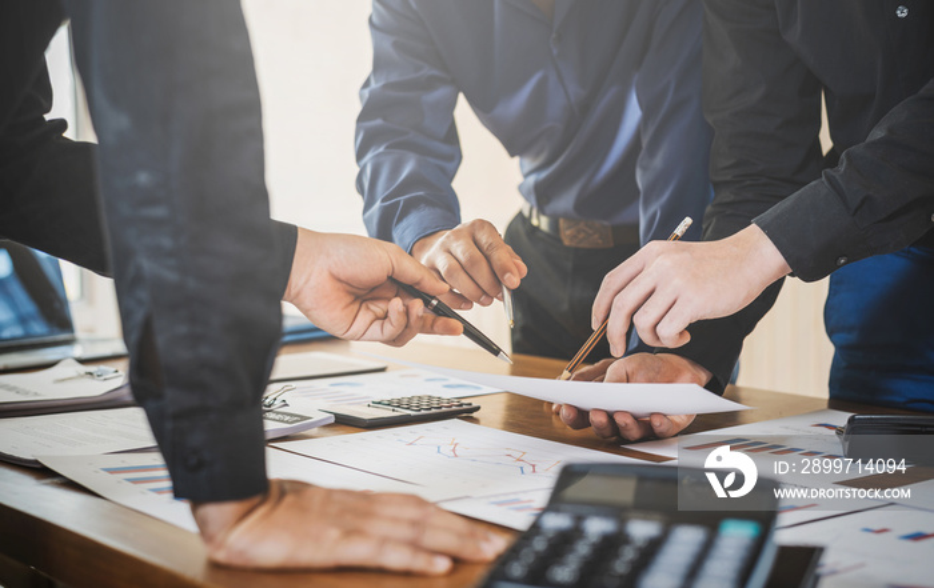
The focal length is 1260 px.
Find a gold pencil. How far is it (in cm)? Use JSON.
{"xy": [603, 324], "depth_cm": 100.6}
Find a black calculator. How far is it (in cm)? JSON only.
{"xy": [400, 411], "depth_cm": 97.1}
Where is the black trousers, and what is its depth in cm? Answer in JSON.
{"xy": [558, 291], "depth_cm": 141.9}
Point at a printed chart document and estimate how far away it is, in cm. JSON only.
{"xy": [159, 496], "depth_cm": 76.6}
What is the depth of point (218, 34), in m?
0.66
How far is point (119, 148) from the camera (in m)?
0.66
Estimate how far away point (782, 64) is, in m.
1.12
